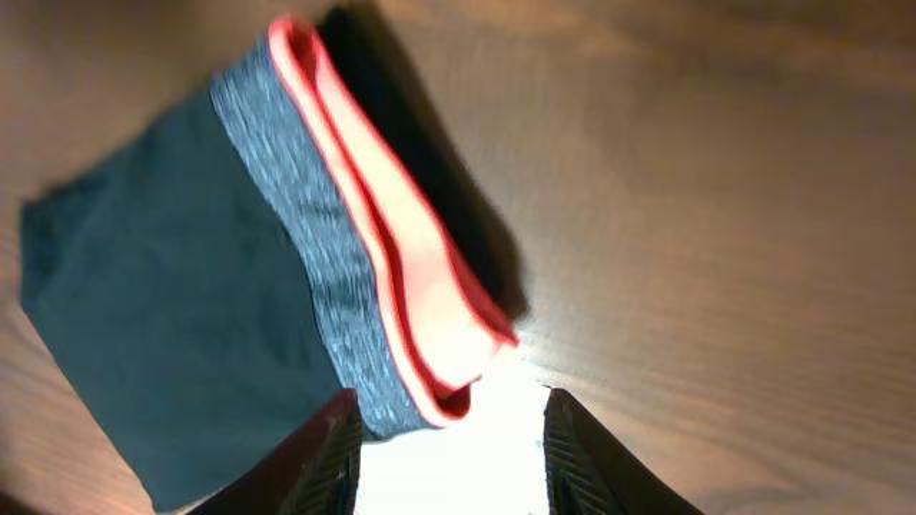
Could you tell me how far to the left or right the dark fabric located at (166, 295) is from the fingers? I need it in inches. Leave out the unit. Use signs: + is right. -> -6.1
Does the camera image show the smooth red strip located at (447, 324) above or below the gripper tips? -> Above.
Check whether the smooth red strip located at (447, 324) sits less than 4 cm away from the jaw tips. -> No.
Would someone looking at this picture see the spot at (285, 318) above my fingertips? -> Yes.
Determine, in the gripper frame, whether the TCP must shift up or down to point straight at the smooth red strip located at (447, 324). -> down
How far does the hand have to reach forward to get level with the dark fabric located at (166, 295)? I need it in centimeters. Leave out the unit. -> 14.4
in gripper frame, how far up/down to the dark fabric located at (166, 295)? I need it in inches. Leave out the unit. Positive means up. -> -2.0
